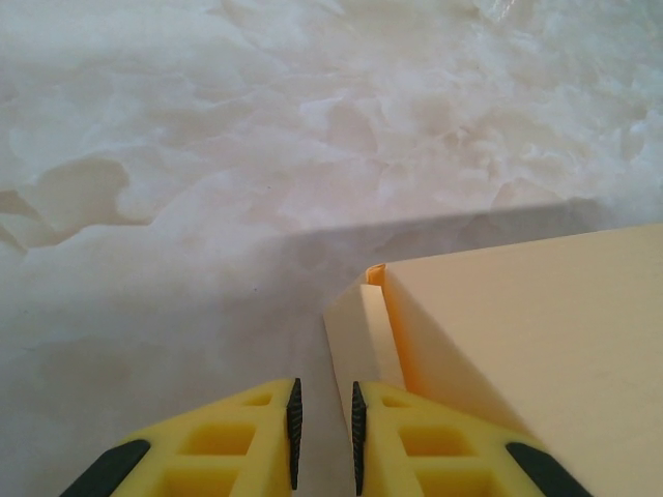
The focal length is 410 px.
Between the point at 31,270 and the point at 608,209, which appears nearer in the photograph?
the point at 31,270

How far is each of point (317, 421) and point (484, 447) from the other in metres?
0.074

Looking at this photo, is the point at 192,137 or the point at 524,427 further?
the point at 192,137

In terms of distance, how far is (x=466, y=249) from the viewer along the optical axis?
0.167m

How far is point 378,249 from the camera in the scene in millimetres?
154

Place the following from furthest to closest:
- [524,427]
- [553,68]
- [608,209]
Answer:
[553,68]
[608,209]
[524,427]

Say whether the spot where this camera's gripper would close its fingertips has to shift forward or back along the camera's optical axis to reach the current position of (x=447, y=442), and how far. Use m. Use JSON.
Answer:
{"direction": "back", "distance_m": 0.023}

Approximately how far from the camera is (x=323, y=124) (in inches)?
6.51

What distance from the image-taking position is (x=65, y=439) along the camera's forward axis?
106 mm

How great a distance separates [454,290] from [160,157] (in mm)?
107

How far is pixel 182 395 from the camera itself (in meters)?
0.118

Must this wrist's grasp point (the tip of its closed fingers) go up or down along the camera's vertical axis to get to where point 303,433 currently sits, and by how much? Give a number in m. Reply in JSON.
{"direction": "down", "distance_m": 0.021}

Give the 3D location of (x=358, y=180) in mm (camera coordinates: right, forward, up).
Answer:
(14, 162, 28)

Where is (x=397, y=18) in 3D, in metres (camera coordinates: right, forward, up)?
(0.036, 0.201, 0.116)

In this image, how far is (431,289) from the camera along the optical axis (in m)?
0.124

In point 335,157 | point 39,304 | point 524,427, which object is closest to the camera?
point 524,427

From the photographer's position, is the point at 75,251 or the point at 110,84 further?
the point at 110,84

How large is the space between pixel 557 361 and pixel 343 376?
60 mm

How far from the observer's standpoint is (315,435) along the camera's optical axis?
12.6cm

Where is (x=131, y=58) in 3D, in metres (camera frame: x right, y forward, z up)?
(-0.071, 0.149, 0.071)

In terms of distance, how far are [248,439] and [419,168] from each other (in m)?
0.134

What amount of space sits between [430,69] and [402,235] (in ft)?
0.300

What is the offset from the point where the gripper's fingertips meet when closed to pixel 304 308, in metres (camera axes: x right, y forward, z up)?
(-0.008, 0.044, 0.015)

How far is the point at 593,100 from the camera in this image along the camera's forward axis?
228mm

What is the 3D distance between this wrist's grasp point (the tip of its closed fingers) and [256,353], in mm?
41

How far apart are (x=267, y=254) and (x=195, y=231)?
2.5 cm

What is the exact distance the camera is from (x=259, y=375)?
0.415ft
